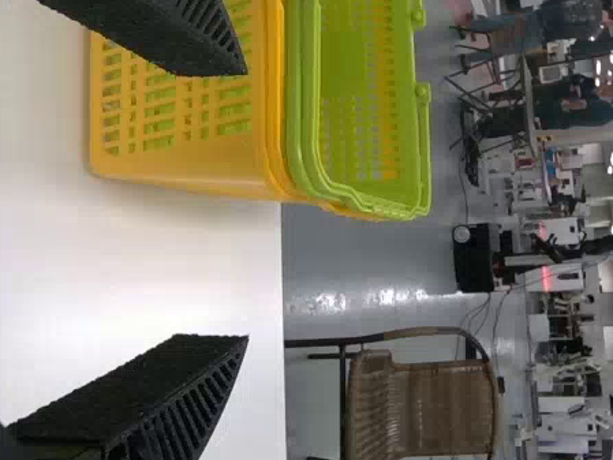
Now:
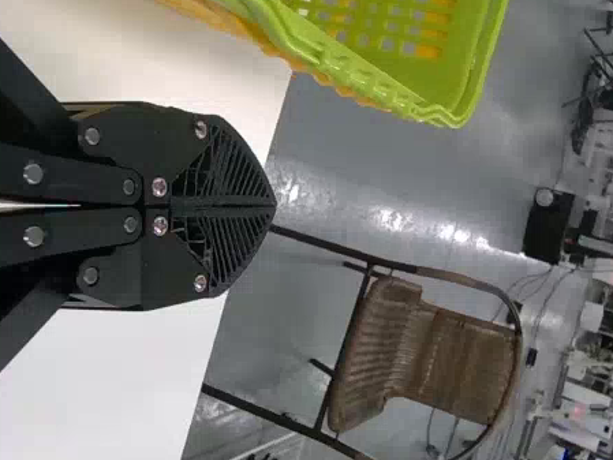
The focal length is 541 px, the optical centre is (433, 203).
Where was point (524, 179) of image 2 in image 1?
[438, 223]
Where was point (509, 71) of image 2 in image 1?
hidden
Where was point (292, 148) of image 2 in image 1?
hidden
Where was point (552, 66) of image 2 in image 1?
[429, 117]
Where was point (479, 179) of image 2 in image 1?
[401, 237]
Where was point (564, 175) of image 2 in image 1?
[471, 208]
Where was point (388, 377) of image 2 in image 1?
[387, 443]
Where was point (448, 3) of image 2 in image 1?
[393, 140]
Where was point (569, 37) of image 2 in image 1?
[435, 87]
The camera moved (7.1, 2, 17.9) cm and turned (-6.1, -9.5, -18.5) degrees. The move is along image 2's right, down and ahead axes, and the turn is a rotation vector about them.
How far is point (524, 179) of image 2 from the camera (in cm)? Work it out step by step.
In image 1: (438, 223)
Lens distortion: small
Without the rotation = (438, 223) rotated by (6.1, 9.5, 18.5) degrees = (530, 181)
Parallax in x = 530 − 524 = 6 px, too small to triangulate
Depth by eye ≈ 400.2 cm
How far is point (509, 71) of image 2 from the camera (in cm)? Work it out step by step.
In image 1: hidden, so can't triangulate
Depth by eye ≈ 314.3 cm
